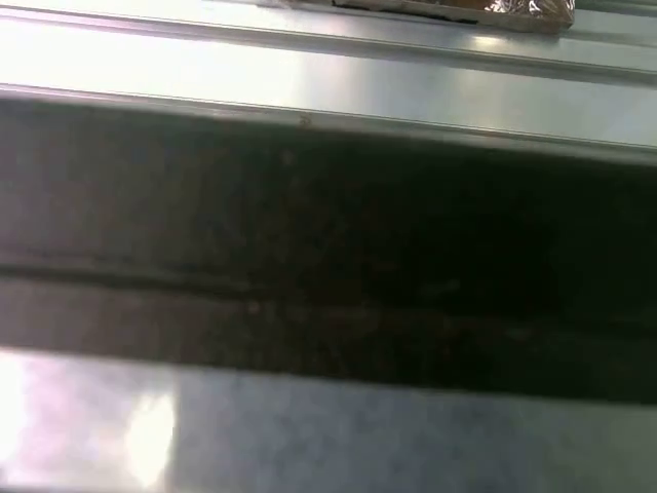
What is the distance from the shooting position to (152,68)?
0.200 metres

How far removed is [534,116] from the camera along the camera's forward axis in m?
0.202

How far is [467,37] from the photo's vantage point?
0.204m

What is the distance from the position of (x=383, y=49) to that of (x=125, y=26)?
0.129 metres

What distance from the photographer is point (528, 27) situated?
20.1cm

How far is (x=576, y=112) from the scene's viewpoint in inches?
7.97

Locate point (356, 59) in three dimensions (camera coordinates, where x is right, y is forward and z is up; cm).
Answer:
(1.5, 20.3, 9.6)

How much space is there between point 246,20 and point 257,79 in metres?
0.032

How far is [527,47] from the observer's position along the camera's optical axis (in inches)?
8.05

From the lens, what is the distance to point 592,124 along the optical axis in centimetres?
20.2

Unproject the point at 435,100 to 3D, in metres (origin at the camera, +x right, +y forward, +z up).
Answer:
(0.055, 0.202, 0.075)

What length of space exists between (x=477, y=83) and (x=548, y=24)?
43mm

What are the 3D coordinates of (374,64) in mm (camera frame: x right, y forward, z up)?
(24, 203, 94)

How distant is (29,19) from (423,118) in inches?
7.91

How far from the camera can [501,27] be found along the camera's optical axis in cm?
20.3

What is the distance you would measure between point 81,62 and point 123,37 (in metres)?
0.024

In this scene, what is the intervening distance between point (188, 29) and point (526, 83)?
17.2 centimetres

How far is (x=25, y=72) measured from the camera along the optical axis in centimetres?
19.7
